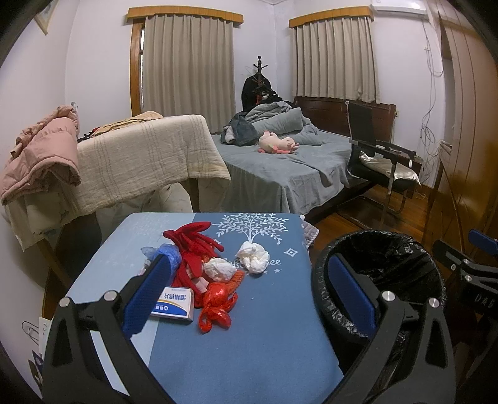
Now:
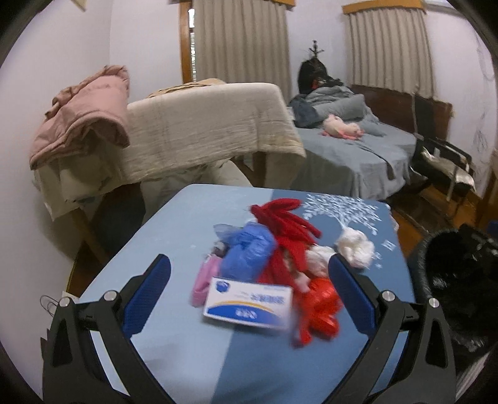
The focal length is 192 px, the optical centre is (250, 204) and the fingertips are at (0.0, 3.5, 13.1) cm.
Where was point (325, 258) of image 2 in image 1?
[216, 267]
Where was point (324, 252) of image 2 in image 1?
[215, 262]
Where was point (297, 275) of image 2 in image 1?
[198, 280]
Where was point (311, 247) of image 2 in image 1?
[210, 259]
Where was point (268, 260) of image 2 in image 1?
[175, 271]
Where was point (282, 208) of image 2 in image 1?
[194, 230]
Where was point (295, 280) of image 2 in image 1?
[195, 284]
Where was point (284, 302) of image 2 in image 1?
[186, 299]
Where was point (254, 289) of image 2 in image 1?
[166, 291]
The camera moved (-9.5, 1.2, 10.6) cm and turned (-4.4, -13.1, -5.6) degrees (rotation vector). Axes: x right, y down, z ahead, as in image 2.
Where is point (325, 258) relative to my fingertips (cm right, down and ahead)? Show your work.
Same point in image 1: (216, 267)
Lens distortion: too large to triangulate
Depth by eye ≈ 23.9 cm
Right of the camera ≈ 10.2 cm
Down from the camera ≈ 7.3 cm
Offset = (right, down, depth) - fingertips = (10.2, 7.3, 23.9) - (0.0, 3.5, 13.1) = (10.2, 3.8, 10.8) cm
Between the fingers? no
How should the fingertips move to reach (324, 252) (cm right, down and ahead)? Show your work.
Same point in image 1: (215, 262)
Lens distortion: too large to triangulate
Depth by eye ≈ 24.7 cm
Right of the camera ≈ 10.3 cm
Down from the camera ≈ 6.7 cm
Offset = (right, down, depth) - fingertips = (10.3, 6.7, 24.7) - (0.0, 3.5, 13.1) = (10.3, 3.2, 11.6) cm
Between the fingers? no
